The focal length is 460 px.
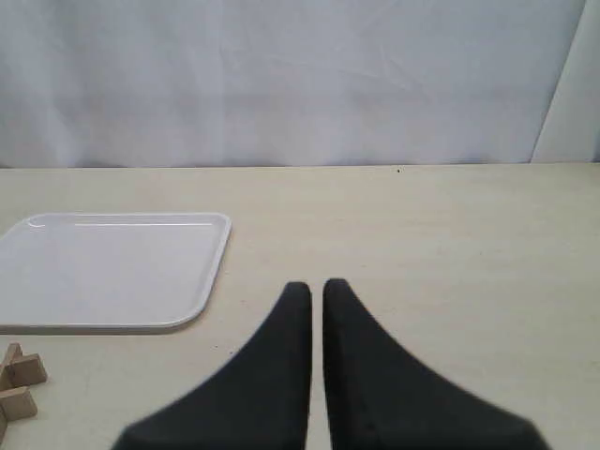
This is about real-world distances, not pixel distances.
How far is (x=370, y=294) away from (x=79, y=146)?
500 millimetres

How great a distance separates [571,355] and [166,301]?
35.4 cm

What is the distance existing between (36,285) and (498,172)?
607 mm

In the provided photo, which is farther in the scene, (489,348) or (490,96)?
(490,96)

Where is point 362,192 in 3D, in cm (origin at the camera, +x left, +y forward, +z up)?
(-8.7, 63.2, 1.9)

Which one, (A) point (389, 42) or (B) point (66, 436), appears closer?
(B) point (66, 436)

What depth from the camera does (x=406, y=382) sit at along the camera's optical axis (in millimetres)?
69

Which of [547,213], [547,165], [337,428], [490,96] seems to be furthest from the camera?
[547,165]

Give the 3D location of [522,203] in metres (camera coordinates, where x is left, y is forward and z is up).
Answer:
(-0.286, 0.595, 0.004)

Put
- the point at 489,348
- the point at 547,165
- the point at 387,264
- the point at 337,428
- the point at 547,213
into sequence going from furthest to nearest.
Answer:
the point at 547,165 → the point at 547,213 → the point at 387,264 → the point at 489,348 → the point at 337,428

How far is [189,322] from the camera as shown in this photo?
1.373 feet

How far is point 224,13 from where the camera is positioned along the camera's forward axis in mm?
584

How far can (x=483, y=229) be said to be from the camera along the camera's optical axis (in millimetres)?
545

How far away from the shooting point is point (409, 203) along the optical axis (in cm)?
60.0

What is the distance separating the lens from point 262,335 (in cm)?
8.7

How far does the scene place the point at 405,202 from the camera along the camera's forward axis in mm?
606

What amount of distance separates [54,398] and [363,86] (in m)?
0.497

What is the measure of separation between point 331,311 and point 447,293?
37.8cm

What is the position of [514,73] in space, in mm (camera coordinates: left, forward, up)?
(-283, 613, 175)

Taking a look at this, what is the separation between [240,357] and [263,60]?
0.580m

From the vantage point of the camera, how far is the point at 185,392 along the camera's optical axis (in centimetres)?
35.4

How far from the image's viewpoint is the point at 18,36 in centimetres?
60.6

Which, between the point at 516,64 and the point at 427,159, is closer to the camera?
the point at 516,64
